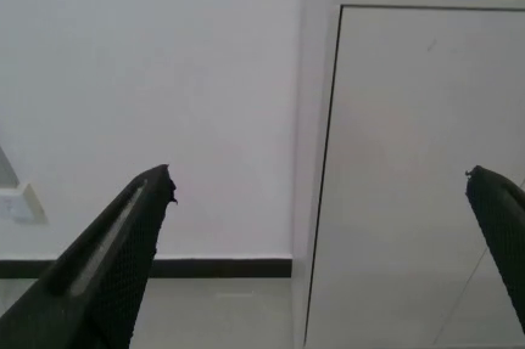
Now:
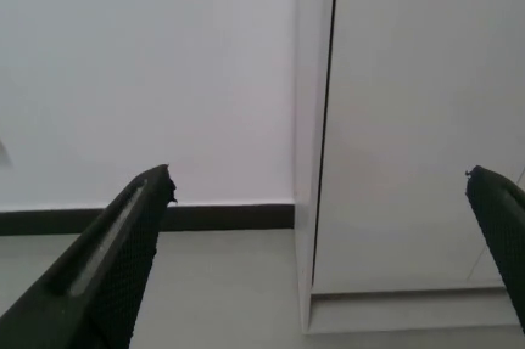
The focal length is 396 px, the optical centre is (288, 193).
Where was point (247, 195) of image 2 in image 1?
[251, 251]
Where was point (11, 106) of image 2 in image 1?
[53, 182]
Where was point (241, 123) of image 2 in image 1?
[249, 198]
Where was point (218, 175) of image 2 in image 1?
[227, 236]
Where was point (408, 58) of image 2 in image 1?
[382, 210]
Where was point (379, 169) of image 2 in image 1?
[359, 273]
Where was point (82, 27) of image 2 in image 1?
[118, 126]
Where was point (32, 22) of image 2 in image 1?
[77, 122]
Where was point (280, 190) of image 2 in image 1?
[278, 246]
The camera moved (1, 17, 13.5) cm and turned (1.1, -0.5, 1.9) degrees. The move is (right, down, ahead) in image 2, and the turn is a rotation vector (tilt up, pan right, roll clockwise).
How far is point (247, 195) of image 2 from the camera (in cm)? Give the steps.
Match in image 1: (251, 251)
Lens distortion: small
Without the rotation = (251, 251) rotated by (-1.1, 0.5, -1.9) degrees = (256, 260)
Shift in y = 260 - 195 = 65 px
Pixels from centre = 260 - 193 = 67 px
Depth = (focal length * move down - pixels from centre * move ahead) / shift = (396 * 17 - 67 * 13.5) / 65 = (6732 - 904.5) / 65 = 5827.5 / 65 = 89.7 cm
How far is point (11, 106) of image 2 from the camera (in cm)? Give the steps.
Match in image 1: (53, 182)
Lens distortion: small
Without the rotation = (53, 182) rotated by (-1.1, 0.5, -1.9) degrees = (58, 197)
Shift in y = 197 - 106 = 91 px
Pixels from centre = 197 - 193 = 4 px
Depth = (focal length * move down - pixels from centre * move ahead) / shift = (396 * 17 - 4 * 13.5) / 91 = (6732 - 54) / 91 = 6678 / 91 = 73.4 cm
